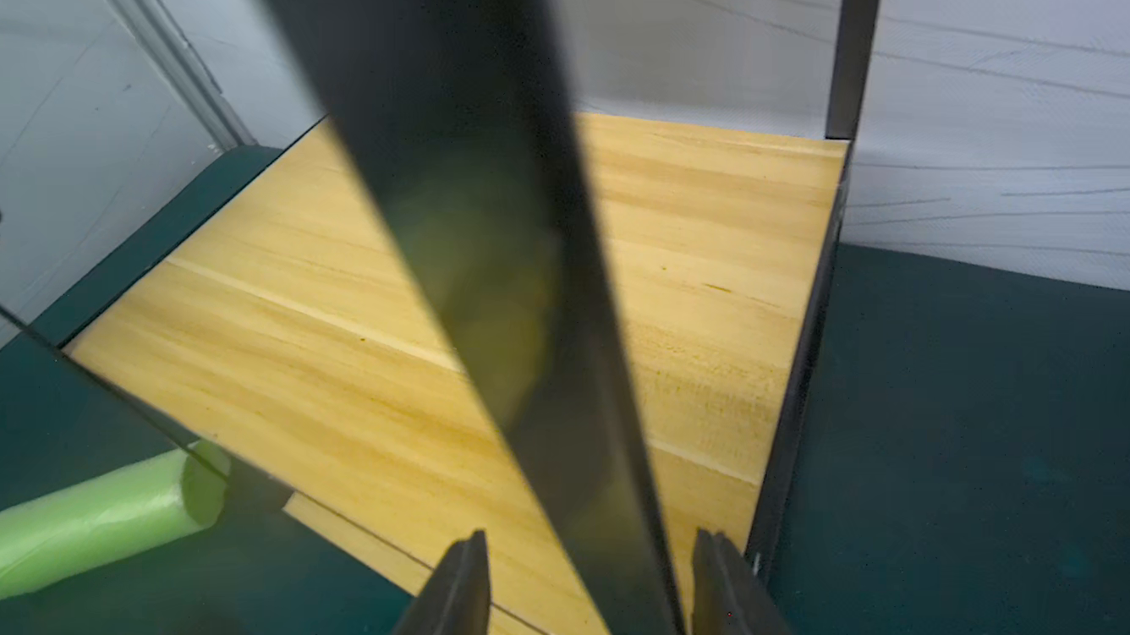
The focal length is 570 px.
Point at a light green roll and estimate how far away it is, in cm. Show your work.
Position in the image: (147, 504)
Endpoints: (78, 485), (107, 563)
Span in pixels = √((107 − 78)² + (563 − 485)²) = 83 px
Real span ≈ 5.1 cm
Depth = focal length × real span / span in pixels = 570 × 5.1 / 83 = 35.0 cm
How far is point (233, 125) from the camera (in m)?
0.723
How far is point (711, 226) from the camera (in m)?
0.225
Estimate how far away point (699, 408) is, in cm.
17.6
